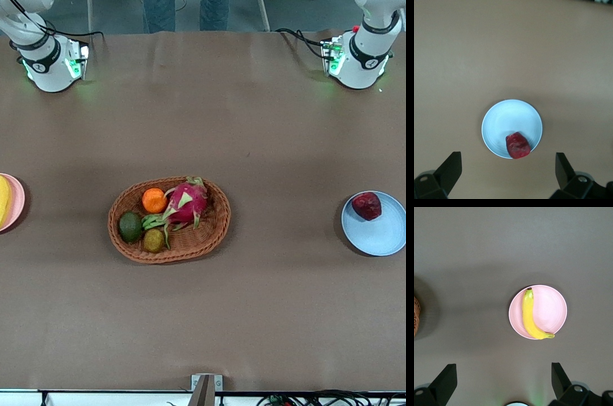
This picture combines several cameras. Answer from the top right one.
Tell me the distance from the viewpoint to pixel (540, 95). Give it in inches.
~21.5 inches
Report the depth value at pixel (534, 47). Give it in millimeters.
~531 millimeters
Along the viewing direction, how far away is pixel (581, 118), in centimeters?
~56.2 centimeters
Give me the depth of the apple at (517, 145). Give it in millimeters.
~490 millimeters
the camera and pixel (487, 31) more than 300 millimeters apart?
Yes
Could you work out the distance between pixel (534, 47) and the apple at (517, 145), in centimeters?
~32.0 centimeters
